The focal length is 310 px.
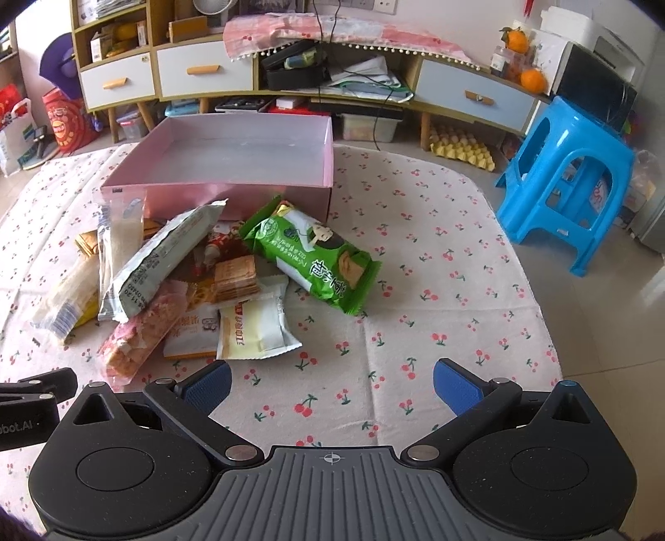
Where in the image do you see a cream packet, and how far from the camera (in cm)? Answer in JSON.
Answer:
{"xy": [255, 325], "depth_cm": 21.4}

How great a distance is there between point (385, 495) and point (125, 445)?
0.055 m

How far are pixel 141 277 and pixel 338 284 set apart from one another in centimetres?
14.1

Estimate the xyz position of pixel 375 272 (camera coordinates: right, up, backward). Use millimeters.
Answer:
(33, 12, -244)

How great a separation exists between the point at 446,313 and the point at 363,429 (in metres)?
0.126

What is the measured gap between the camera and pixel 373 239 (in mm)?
303

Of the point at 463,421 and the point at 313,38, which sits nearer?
the point at 463,421

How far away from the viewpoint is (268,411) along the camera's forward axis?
19.3cm

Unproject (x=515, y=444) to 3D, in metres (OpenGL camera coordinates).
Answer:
(0.040, -0.034, -0.053)

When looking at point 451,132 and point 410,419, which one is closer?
point 410,419

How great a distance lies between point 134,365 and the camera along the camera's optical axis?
175 mm

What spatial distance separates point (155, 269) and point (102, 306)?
50mm

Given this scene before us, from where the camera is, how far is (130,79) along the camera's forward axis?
74.2 cm

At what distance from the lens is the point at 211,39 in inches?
27.21

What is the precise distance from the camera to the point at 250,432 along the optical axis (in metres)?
0.182

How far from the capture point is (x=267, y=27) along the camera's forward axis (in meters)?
0.691

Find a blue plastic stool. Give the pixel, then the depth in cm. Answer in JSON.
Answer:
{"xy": [570, 183], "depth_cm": 86.0}

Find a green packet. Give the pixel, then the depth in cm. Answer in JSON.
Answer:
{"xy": [315, 258], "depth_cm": 22.5}

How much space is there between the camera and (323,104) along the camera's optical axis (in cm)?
90.2

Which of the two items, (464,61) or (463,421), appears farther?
(464,61)
